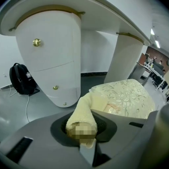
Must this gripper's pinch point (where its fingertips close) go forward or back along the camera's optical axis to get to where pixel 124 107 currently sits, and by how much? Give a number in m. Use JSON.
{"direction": "forward", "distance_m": 0.021}

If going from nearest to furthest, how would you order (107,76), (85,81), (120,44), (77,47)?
(77,47) → (120,44) → (107,76) → (85,81)

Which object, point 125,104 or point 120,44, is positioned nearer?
point 125,104

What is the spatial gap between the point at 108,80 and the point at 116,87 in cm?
50.6

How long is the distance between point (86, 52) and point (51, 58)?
0.622 meters

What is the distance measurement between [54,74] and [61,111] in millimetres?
461

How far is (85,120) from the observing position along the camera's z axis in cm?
6.2

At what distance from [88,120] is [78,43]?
0.310 meters

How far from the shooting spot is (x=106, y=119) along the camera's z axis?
0.064 m

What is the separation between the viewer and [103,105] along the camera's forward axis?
136mm

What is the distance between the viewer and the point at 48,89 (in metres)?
0.265

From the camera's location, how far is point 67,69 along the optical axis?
238 millimetres

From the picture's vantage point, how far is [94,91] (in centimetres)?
19.6

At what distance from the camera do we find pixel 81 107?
0.300ft

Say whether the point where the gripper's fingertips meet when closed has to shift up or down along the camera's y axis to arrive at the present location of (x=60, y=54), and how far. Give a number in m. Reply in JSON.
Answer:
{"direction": "up", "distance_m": 0.178}

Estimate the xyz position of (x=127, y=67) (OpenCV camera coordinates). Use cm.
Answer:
(43.8, -17.5, 40.5)

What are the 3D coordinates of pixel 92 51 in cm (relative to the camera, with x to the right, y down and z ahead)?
(11.9, -48.5, 64.3)

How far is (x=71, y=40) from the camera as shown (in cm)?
16.6

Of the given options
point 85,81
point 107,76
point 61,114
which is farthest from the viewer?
point 85,81

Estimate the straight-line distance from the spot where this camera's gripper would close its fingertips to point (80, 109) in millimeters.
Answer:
26

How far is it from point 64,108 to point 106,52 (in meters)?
0.999

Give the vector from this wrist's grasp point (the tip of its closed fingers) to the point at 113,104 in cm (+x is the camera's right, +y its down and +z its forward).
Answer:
(8.8, 1.1, 3.1)

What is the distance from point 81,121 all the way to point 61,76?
0.232 m

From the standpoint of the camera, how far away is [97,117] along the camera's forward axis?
2.93 inches

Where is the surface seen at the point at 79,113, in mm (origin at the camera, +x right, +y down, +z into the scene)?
(-9, 49, 78)

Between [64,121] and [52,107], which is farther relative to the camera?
[52,107]

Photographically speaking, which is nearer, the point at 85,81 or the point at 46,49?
the point at 46,49
